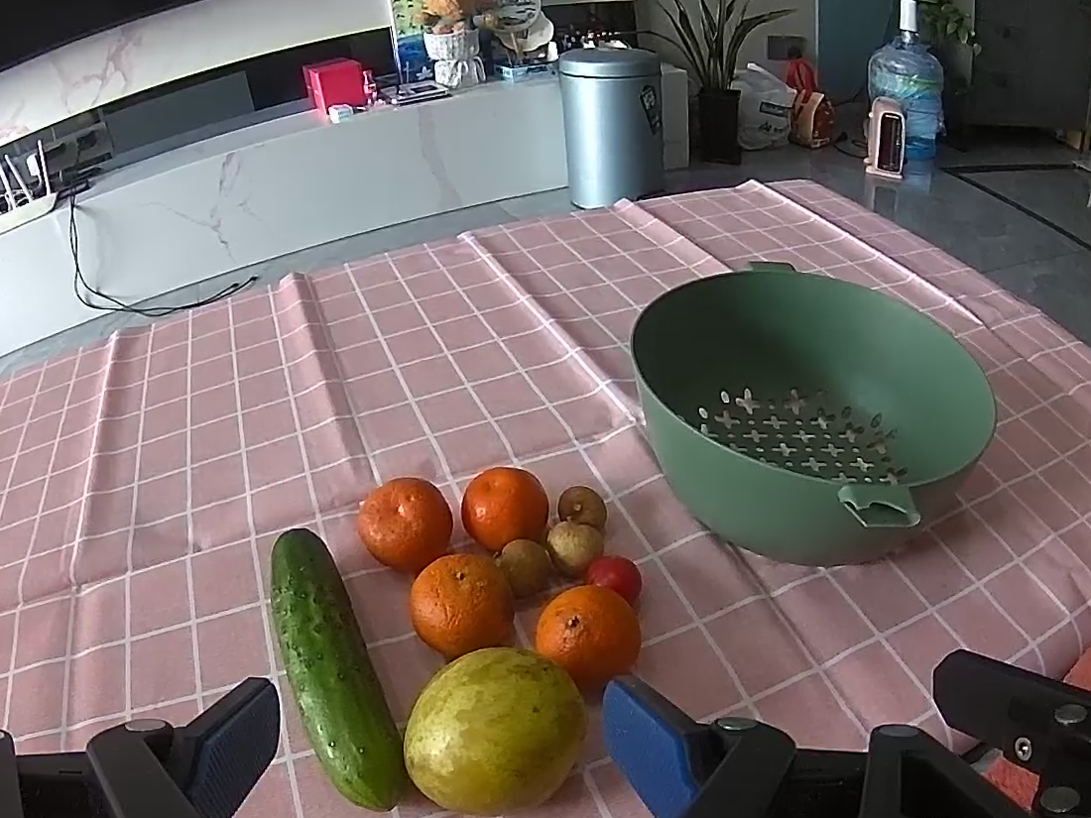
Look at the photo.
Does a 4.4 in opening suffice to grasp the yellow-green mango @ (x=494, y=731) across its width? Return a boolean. True
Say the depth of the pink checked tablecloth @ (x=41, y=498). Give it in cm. Roughly 46.1 cm
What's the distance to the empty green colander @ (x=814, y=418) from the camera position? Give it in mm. Roughly 408 mm
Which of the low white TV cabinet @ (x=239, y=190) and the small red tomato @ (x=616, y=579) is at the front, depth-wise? The small red tomato
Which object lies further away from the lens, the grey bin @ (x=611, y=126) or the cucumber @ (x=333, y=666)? The grey bin
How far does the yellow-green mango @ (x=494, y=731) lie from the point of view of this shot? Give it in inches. Roughly 9.3 in
